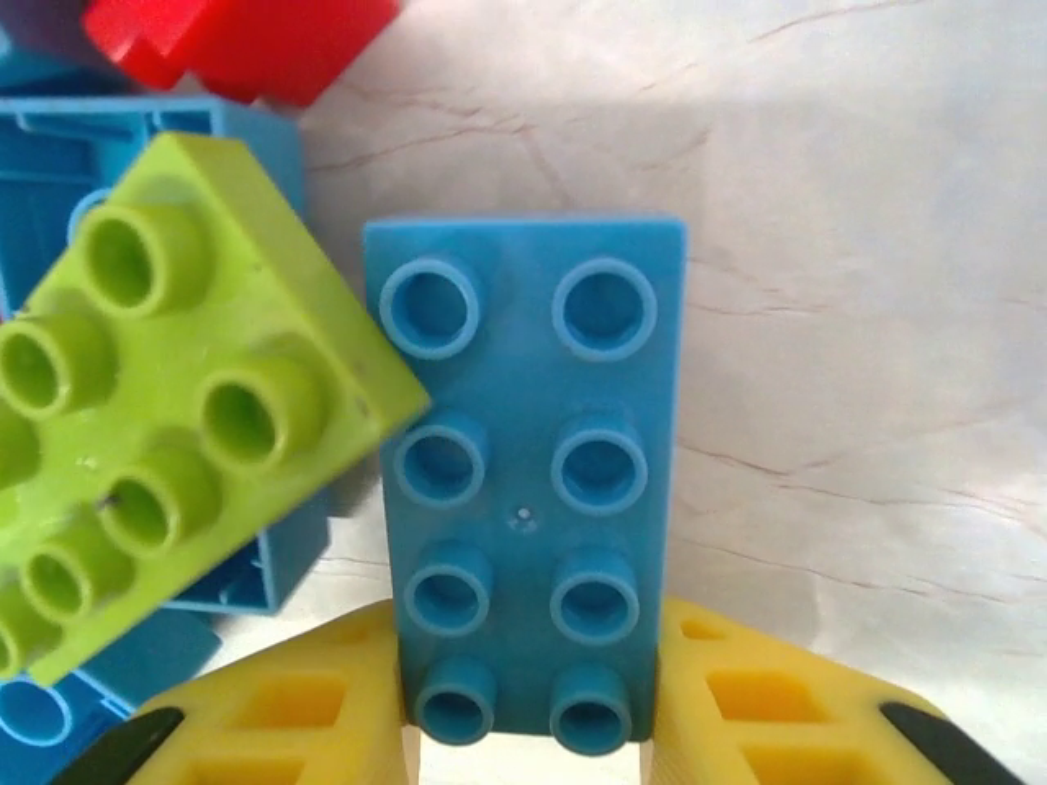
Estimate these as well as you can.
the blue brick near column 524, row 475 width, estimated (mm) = 31
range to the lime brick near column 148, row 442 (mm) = 64
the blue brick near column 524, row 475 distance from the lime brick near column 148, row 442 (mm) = 38
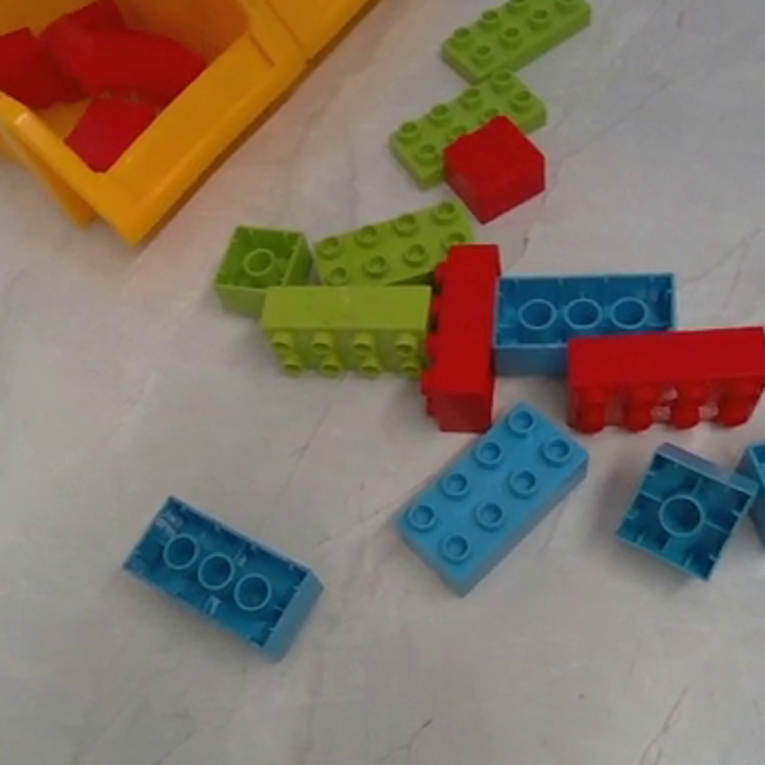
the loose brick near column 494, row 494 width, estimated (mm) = 35
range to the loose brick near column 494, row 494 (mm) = 280
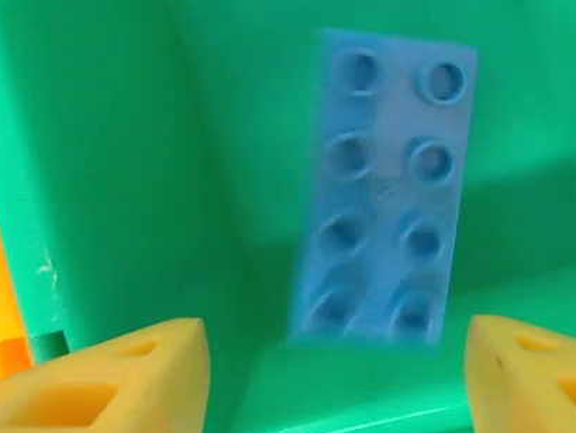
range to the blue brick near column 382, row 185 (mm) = 130
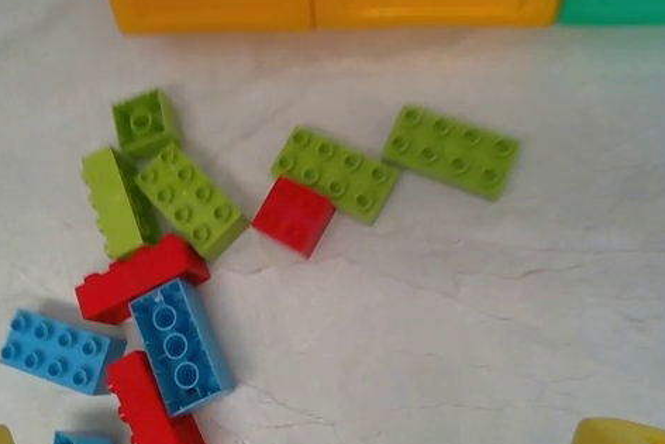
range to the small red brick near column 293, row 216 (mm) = 287
